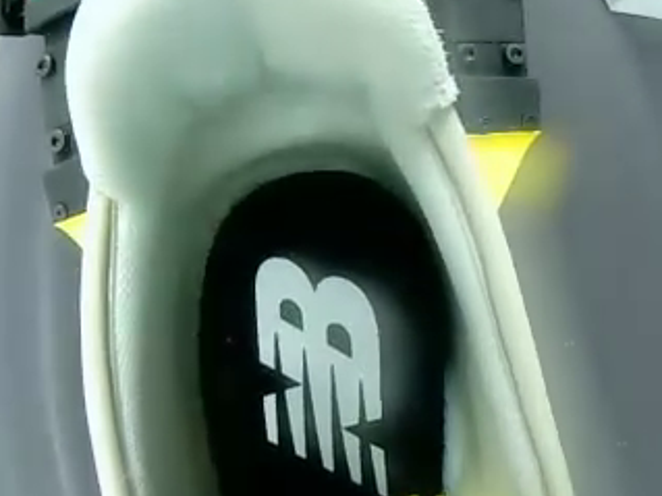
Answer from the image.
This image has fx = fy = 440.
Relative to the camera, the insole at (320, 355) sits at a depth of 10.9 cm.
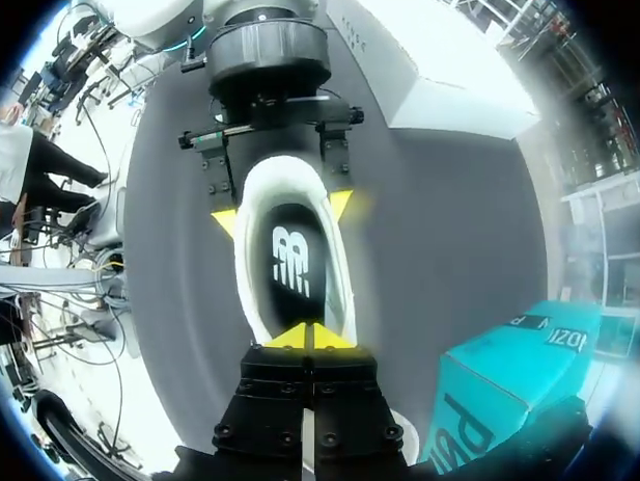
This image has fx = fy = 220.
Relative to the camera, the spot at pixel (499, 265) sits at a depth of 23.8 cm.
